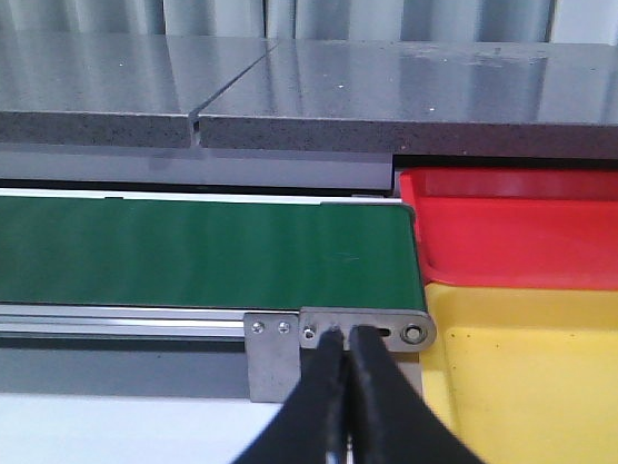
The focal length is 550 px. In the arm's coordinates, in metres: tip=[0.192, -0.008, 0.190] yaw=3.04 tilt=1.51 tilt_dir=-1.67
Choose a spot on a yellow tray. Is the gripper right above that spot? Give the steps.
Yellow tray: pixel (574, 390)
Where the gripper would land: below the picture
Offset right in the picture ≈ 0.136 m
Offset up in the picture ≈ 0.192 m
Picture right, in the arm's axes = (cos(yaw), sin(yaw)) = (cos(3.04), sin(3.04)) = (-0.995, 0.101)
Picture up, in the arm's axes = (-sin(yaw), cos(yaw)) = (-0.101, -0.995)
Move = offset right · picture right + offset up · picture up = 0.136 · (-0.995, 0.101) + 0.192 · (-0.101, -0.995) = (-0.155, -0.177) m
Goal = tip + move = (0.192, -0.008) + (-0.155, -0.177) = (0.037, -0.185) m
Distance to move = √((-0.155)² + (-0.177)²) = 0.235 m
Lined up (within 0.02 m)? 0.235 ≥ 0.02, so no
